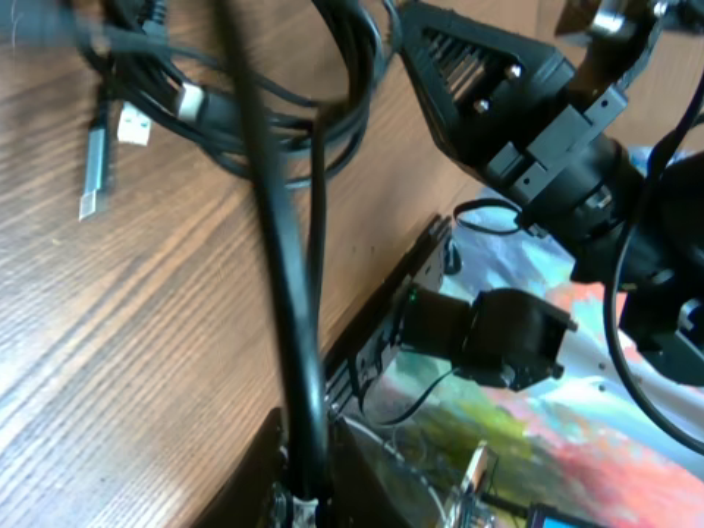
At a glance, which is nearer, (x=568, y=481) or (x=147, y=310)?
(x=147, y=310)

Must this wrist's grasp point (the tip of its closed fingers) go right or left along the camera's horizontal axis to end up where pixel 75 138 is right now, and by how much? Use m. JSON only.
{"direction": "left", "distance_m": 0.109}

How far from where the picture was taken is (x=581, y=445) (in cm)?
136.3

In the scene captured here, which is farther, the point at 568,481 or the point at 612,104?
the point at 568,481

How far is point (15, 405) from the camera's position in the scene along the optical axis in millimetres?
198

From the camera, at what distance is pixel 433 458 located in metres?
1.55

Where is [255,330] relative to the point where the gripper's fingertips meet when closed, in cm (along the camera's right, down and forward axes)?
(-6.0, 1.4, 24.4)

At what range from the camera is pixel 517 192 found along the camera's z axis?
0.23 m

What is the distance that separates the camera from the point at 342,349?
0.45 meters

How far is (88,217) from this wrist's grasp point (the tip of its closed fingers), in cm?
16.8

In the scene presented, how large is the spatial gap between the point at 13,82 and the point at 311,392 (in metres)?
0.18

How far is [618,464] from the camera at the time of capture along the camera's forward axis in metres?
1.33

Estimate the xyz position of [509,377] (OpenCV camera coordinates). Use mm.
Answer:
(134, 98, 420)

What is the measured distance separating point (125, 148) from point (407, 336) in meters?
0.34

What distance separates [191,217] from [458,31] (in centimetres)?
16.8

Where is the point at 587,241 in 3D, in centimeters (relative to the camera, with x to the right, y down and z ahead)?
(12.8, -1.2, 27.0)

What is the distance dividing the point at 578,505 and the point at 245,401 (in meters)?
1.55

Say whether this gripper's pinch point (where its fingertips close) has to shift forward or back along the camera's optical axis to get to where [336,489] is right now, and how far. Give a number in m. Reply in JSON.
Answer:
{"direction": "back", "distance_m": 0.032}

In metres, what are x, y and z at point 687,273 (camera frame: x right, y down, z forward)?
(0.176, 0.005, 0.265)

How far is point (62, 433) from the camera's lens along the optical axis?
222 mm

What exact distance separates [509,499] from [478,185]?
4.480ft

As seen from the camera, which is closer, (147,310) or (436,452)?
(147,310)

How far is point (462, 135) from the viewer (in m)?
0.24

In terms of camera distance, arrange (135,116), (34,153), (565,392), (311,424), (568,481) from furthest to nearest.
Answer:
1. (568,481)
2. (565,392)
3. (135,116)
4. (34,153)
5. (311,424)

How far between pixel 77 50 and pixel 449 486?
4.960 ft

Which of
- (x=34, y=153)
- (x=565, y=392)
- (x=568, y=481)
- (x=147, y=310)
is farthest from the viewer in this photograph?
(x=568, y=481)

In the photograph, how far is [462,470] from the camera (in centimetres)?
151.4
